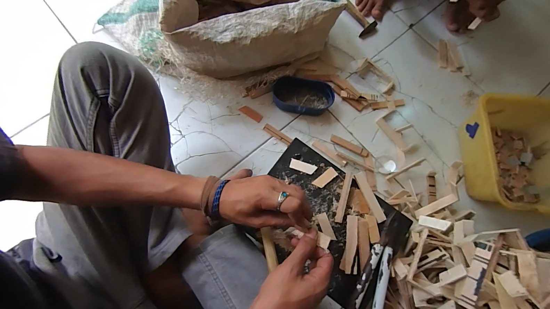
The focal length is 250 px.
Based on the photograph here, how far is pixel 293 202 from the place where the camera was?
12.09 inches

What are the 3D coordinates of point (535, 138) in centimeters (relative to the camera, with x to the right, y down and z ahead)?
(67.8, -4.3, 64.6)

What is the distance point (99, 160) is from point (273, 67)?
45.4 centimetres

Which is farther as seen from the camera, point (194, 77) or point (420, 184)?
point (420, 184)

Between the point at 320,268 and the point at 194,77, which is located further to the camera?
the point at 194,77

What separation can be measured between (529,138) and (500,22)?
0.397 m

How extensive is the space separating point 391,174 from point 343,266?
276 mm

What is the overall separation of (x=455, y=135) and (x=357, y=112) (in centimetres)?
27.3

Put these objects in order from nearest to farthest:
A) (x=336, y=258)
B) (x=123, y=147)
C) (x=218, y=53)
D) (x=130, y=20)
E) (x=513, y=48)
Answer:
(x=123, y=147), (x=336, y=258), (x=218, y=53), (x=130, y=20), (x=513, y=48)

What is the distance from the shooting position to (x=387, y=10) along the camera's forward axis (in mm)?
755

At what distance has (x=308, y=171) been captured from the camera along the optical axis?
48.1 cm

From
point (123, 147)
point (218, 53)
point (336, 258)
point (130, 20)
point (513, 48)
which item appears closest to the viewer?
point (123, 147)

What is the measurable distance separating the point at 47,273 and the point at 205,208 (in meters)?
0.256

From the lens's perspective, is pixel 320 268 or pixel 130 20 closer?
pixel 320 268

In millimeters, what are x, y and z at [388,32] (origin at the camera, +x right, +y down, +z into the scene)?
(339, -367, 743)

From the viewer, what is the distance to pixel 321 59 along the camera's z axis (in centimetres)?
70.4

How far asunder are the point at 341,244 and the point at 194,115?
45.7 centimetres

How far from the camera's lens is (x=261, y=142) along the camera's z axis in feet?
2.073

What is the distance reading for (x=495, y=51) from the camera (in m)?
0.752

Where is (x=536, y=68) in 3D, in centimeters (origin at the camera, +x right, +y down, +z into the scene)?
(78.5, -25.8, 74.2)

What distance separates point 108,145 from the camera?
37.3 cm

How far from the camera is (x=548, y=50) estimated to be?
2.525ft

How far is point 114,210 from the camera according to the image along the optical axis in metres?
0.417
